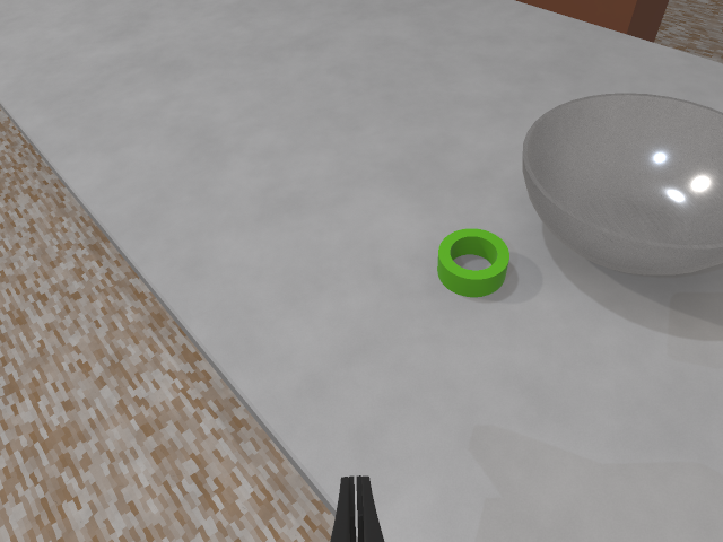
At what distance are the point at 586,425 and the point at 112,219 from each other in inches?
15.32

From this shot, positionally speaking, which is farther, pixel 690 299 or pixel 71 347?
pixel 71 347

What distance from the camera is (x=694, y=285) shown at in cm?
34.4

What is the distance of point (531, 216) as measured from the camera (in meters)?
0.399

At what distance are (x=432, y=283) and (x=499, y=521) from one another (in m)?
0.157

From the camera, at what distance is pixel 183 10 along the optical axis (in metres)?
0.717

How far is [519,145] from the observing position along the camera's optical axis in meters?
0.459

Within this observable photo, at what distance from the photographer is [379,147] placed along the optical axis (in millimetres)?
473

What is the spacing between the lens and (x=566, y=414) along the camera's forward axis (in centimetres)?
29.2

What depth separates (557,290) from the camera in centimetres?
35.0

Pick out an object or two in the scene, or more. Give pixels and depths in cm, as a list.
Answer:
- bowl (630, 181): 40.3 cm

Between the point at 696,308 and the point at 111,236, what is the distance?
435 millimetres

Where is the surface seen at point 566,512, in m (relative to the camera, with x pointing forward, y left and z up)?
(0.258, -0.103, -0.122)

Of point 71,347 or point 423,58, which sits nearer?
point 423,58

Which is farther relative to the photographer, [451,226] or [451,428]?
[451,226]

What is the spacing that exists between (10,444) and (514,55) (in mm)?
1334

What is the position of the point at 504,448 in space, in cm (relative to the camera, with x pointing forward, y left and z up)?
(28.2, -7.8, -9.8)

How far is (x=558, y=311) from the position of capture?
339mm
